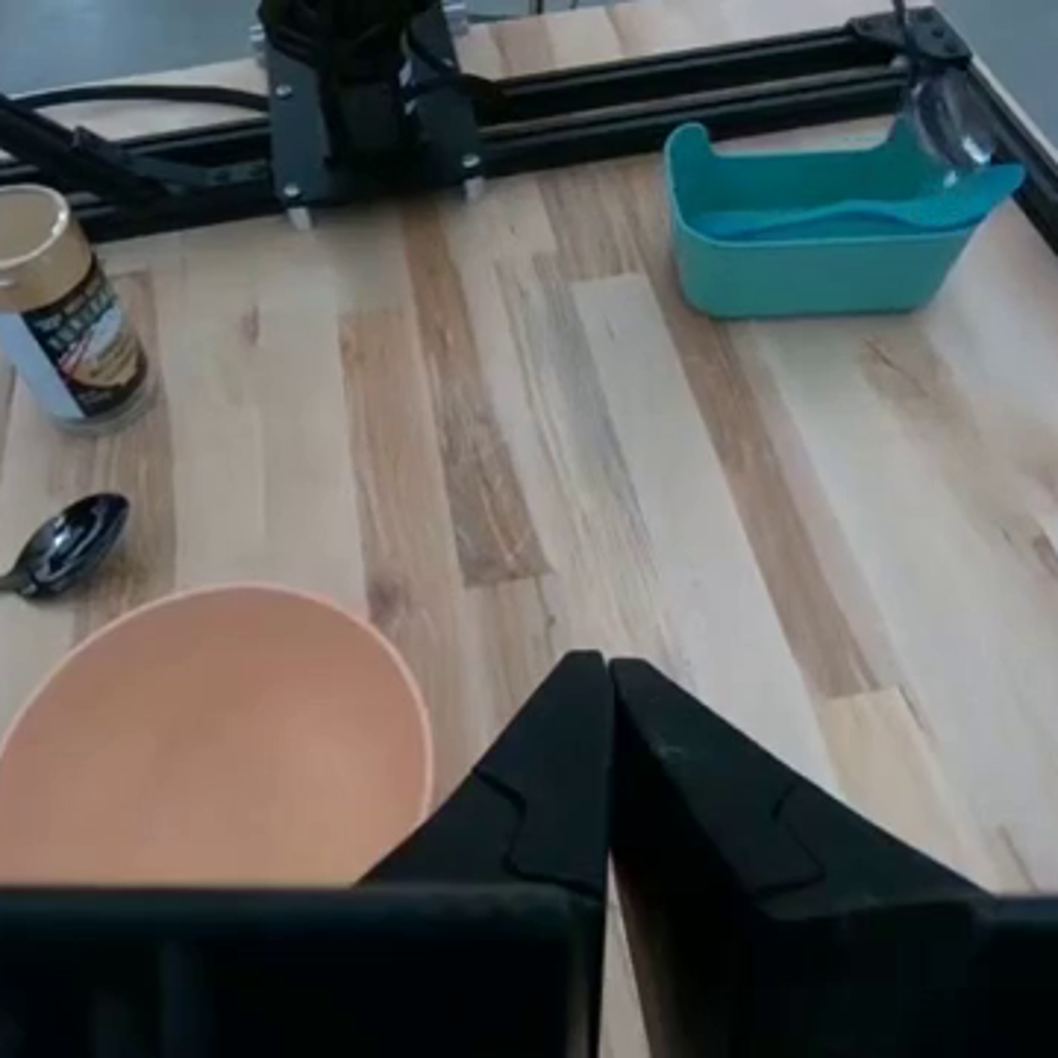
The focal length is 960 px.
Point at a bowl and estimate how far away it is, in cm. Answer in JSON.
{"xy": [216, 762], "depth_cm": 37.2}
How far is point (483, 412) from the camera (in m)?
0.489
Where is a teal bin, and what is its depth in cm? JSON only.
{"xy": [818, 233], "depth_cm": 47.1}
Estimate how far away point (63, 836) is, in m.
0.329
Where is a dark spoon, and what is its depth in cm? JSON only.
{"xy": [72, 542], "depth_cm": 43.1}
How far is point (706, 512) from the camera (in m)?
0.447
